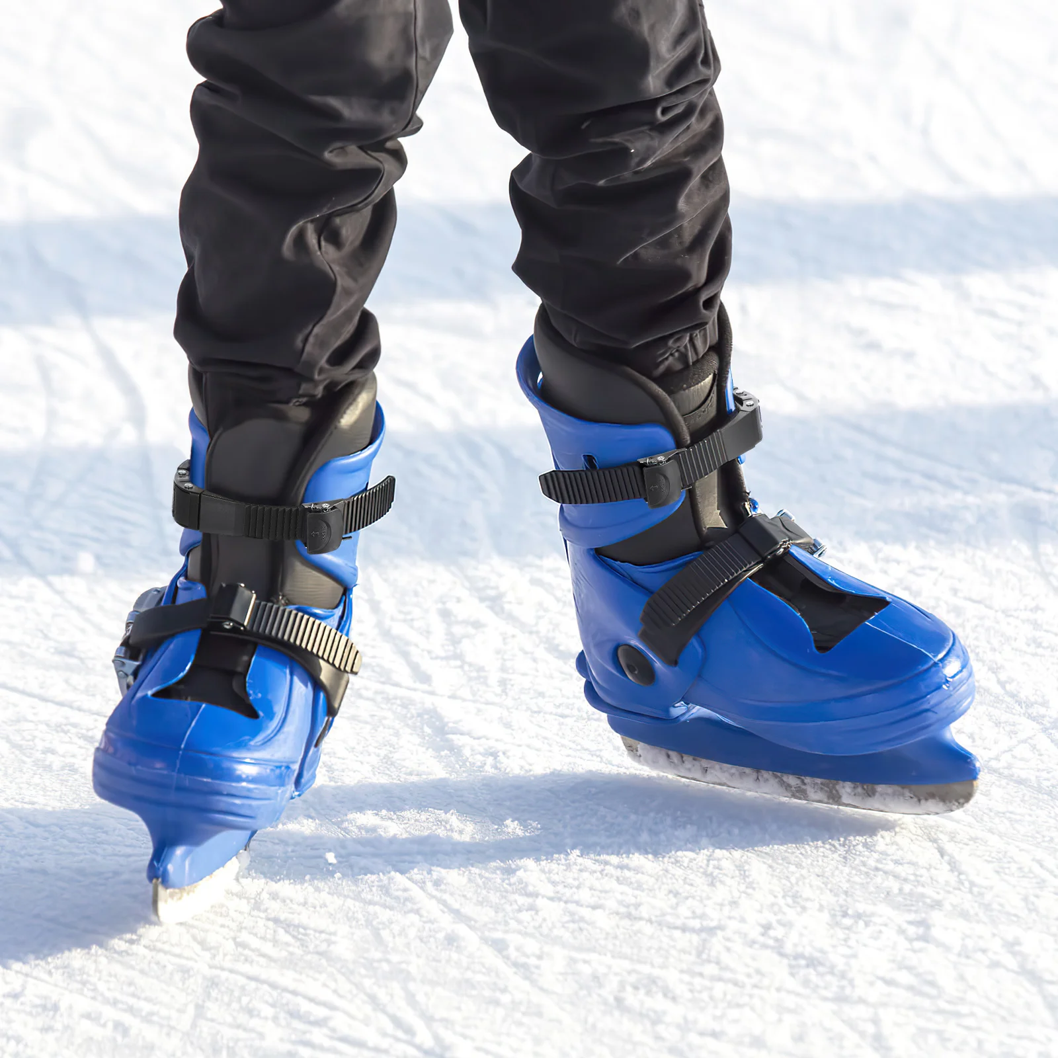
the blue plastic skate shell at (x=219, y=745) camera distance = 38.5 inches
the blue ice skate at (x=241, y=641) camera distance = 40.6 inches
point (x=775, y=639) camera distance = 42.6 inches
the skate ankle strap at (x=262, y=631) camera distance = 40.3 inches
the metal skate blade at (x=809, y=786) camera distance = 44.0 inches
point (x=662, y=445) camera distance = 42.8 inches
